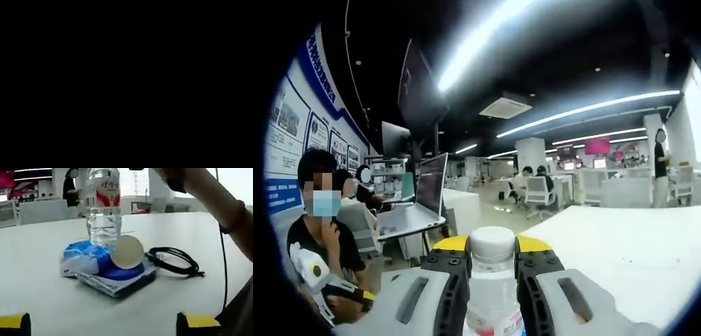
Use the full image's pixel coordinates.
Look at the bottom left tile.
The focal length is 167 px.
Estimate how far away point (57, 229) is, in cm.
88.6
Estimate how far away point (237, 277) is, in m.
0.293
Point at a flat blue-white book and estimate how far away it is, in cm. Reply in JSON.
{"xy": [115, 282], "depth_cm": 29.6}
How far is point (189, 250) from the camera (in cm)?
50.5
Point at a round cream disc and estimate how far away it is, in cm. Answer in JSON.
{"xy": [128, 250], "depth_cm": 34.8}
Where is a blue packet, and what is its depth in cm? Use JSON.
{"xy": [87, 258], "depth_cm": 32.0}
